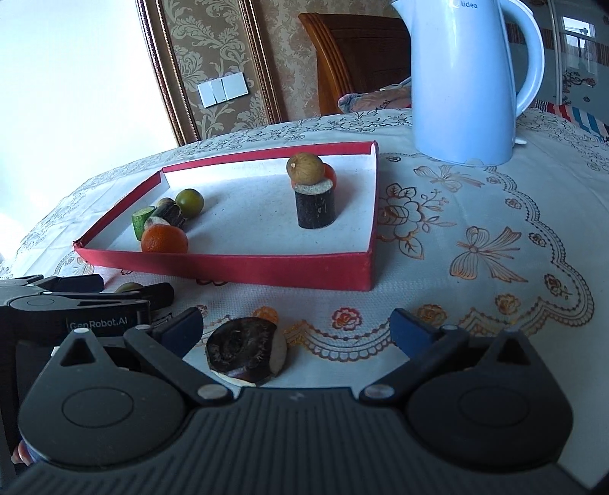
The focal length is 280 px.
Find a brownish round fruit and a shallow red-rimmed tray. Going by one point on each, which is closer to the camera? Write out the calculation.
Brownish round fruit: at (305, 169), depth ≈ 21.3 cm
Shallow red-rimmed tray: at (246, 236), depth ≈ 25.1 cm
Compare the depths: 21.3 < 25.1
Answer: brownish round fruit
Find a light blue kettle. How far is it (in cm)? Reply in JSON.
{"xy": [466, 104], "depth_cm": 25.2}
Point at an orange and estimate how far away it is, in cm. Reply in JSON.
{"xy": [159, 238], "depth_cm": 21.7}
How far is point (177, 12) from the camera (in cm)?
64.8
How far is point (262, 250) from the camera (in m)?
0.23
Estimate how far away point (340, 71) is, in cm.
100.5
